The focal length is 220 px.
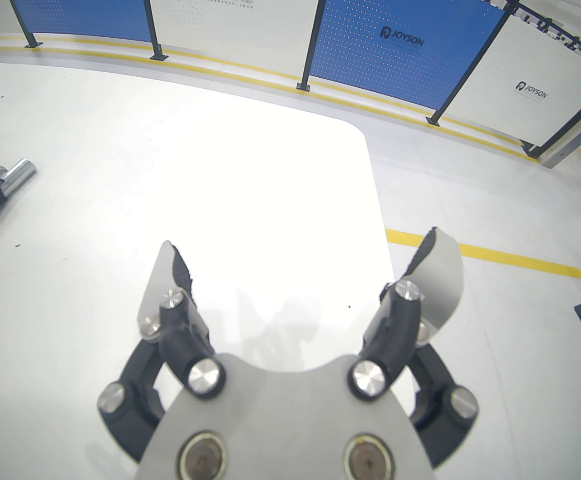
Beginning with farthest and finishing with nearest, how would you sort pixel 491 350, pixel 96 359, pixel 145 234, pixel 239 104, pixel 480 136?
pixel 480 136 > pixel 491 350 > pixel 239 104 > pixel 145 234 > pixel 96 359

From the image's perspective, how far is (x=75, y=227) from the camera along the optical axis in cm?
21.6

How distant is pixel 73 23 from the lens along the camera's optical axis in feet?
6.067

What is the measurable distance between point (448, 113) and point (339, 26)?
4.626 ft

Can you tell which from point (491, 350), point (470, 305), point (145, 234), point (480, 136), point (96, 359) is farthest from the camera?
point (480, 136)

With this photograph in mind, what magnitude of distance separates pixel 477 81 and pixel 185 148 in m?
2.770

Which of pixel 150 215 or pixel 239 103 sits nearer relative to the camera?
pixel 150 215

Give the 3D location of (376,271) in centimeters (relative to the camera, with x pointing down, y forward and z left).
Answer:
(4.6, 25.3, -10.1)

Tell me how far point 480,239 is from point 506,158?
1.485 metres

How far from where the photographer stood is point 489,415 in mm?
849

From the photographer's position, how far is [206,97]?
38.8cm

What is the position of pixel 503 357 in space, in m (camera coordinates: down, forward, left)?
(0.633, 1.001, -1.068)

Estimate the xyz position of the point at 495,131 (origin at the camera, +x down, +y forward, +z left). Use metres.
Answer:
(-1.116, 2.284, -2.310)

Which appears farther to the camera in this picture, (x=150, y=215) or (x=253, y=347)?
(x=150, y=215)

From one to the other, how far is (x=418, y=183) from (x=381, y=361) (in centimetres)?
193.3

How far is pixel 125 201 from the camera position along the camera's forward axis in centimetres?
24.3

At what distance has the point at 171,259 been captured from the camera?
96 mm

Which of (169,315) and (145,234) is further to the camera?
(145,234)

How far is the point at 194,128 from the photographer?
0.333 metres

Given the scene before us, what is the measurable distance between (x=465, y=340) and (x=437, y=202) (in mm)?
973

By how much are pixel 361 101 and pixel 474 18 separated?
3.512ft

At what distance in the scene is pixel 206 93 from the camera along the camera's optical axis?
15.50 inches

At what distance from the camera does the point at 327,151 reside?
0.365m
